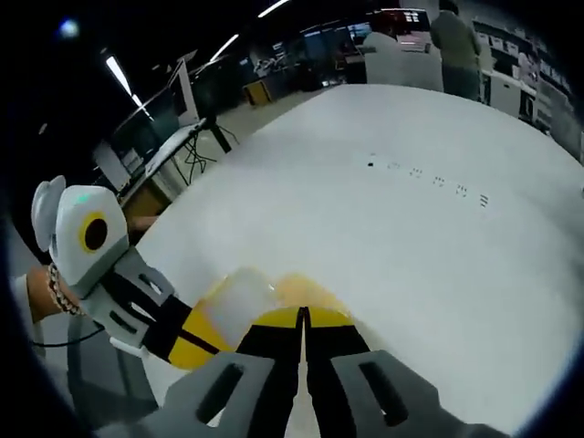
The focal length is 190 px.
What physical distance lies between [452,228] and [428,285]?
3.44 inches

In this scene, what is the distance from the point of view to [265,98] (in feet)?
13.630

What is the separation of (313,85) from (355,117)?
4652mm

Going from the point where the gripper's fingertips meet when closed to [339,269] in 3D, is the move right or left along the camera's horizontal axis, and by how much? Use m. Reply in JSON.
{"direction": "right", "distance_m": 0.037}

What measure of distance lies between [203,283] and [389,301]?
272 mm

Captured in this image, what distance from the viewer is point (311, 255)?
0.814 ft

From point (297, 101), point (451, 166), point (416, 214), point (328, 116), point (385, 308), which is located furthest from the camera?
point (297, 101)

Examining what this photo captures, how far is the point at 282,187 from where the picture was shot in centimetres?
36.4

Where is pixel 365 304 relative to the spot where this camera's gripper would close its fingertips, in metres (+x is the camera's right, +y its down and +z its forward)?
(0.059, 0.032, 0.057)

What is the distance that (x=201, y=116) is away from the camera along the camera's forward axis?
49.8 cm

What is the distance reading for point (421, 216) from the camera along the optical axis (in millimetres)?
223

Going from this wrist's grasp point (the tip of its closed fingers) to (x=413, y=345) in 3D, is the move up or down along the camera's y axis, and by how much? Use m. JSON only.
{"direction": "down", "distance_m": 0.066}

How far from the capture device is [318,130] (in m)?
0.479

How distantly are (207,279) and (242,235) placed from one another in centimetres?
9.6

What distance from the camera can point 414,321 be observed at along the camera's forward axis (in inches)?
5.97

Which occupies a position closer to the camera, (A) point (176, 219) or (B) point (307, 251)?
(B) point (307, 251)

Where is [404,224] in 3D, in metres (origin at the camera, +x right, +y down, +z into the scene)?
(0.137, 0.003, 0.226)

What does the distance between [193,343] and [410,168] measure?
369mm

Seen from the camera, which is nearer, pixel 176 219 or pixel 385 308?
pixel 385 308

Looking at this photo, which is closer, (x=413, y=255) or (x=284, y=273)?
(x=413, y=255)

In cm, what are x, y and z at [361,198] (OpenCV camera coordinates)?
(9.4, -3.6, 27.9)

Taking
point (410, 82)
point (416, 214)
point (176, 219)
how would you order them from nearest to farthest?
point (416, 214) < point (176, 219) < point (410, 82)

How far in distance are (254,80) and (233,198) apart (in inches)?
217.81

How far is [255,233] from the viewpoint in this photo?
30.9 centimetres

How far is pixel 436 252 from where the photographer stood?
0.611ft

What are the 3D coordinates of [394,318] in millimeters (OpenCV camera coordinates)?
(97, 98, 163)

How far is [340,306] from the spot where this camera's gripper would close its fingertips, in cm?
8.3
